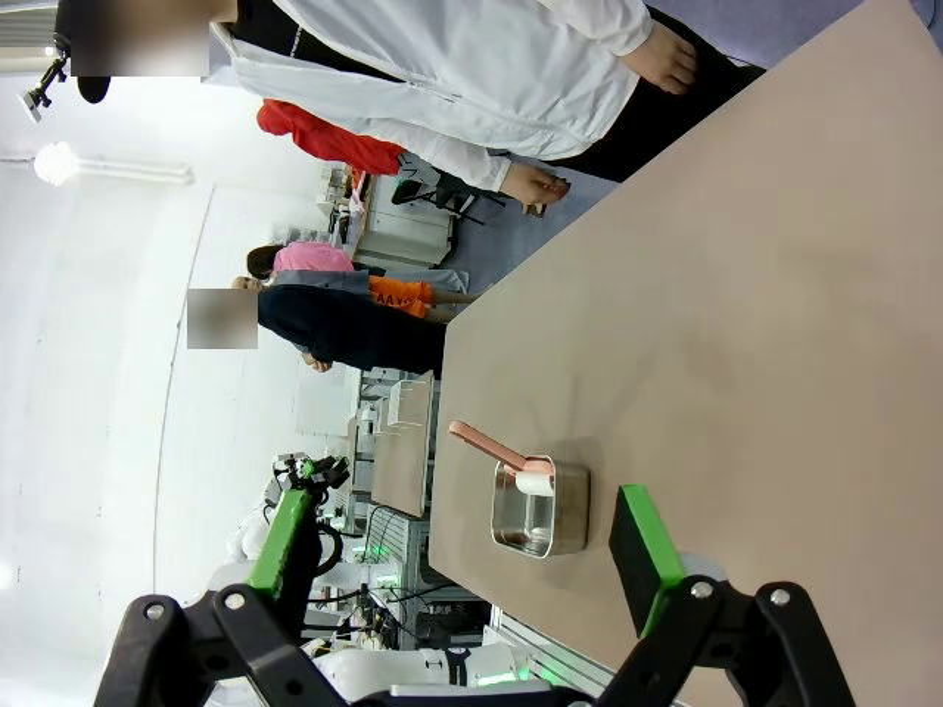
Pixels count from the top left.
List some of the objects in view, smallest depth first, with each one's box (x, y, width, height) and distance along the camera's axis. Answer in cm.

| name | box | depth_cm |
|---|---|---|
| pink handled brush | [449, 421, 104, 55] | 66.9 |
| metal container | [492, 457, 97, 101] | 74.0 |

